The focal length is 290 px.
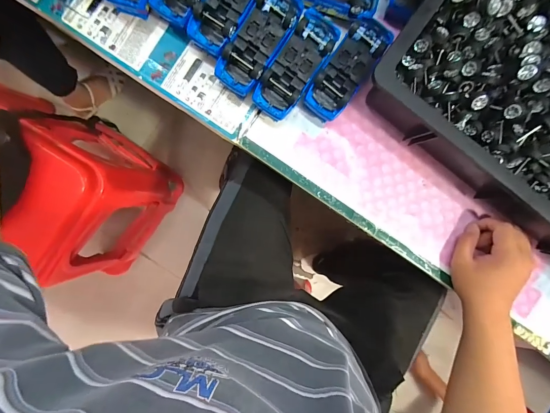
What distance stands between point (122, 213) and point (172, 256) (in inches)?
9.93

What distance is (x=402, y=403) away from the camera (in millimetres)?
1135

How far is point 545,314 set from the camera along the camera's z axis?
1.421 feet

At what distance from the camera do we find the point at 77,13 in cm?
37.2

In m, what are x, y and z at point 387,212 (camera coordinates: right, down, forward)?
(0.158, 0.008, 0.406)

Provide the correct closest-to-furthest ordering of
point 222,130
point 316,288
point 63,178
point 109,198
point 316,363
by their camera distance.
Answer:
point 316,363 → point 222,130 → point 63,178 → point 109,198 → point 316,288

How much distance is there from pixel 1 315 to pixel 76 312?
0.887m

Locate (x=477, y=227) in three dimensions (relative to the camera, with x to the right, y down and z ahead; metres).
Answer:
(0.284, 0.029, 0.405)

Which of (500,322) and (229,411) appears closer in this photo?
(229,411)

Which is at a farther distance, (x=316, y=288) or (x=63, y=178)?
(x=316, y=288)

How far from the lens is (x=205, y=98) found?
1.259 feet

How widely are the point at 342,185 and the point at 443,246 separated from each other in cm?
17.1

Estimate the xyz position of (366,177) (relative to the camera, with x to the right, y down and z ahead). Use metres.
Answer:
(0.128, -0.041, 0.403)

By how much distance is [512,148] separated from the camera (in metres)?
0.355

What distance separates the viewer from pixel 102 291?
0.991 metres

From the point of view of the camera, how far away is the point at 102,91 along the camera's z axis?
1.061 meters

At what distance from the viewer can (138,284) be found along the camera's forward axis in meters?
1.067

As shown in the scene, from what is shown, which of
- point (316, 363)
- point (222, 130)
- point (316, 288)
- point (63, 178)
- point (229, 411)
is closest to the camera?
point (229, 411)

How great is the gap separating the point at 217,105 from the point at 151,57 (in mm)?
104

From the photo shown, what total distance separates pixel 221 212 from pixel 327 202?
229 millimetres

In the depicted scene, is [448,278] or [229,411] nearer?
[229,411]

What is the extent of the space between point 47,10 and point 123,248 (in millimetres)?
679

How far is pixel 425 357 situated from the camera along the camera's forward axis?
3.630 ft
